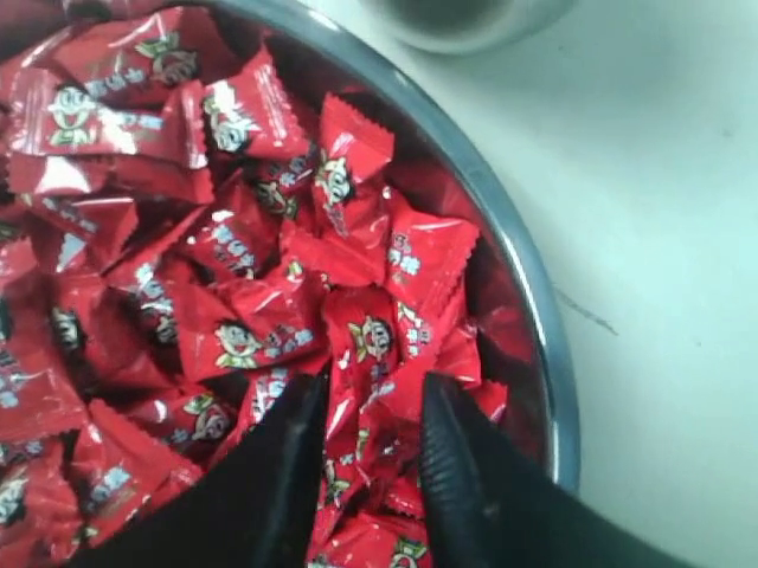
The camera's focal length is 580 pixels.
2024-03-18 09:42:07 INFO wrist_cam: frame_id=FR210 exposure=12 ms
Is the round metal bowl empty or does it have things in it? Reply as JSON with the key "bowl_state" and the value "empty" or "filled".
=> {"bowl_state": "filled"}
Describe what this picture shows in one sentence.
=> A dark two-fingered gripper reaches over a round metal bowl of red-wrapped candies on a pale surface.
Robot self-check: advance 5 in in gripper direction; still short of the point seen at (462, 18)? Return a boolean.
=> False
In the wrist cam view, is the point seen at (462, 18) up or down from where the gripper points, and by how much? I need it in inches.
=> Up by 3 in
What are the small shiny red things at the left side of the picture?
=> Wrapped candies
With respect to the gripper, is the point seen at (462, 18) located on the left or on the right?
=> Right
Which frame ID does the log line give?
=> The log line gives the frame ID FR210.
